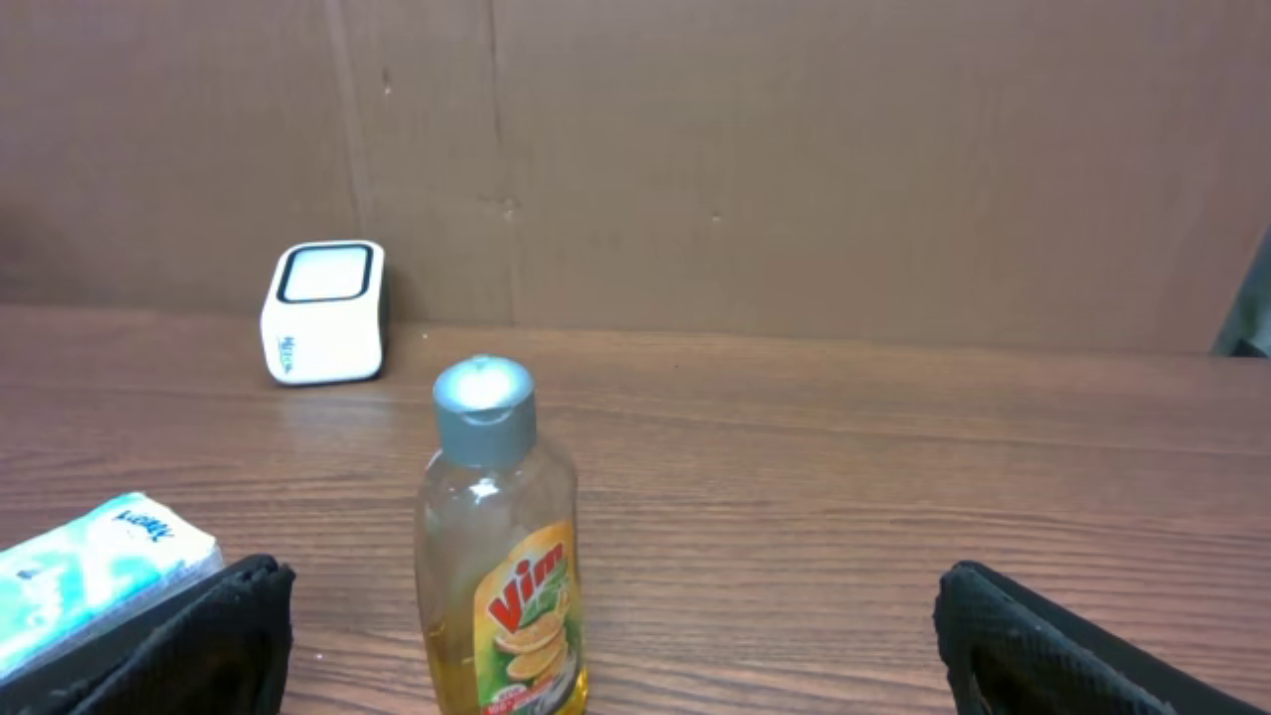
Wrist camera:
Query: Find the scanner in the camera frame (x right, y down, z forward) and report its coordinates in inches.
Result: (-9.6, -1.2, 20.2)
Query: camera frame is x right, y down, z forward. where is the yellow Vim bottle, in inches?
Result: (-1.7, 2.7, 8.1)
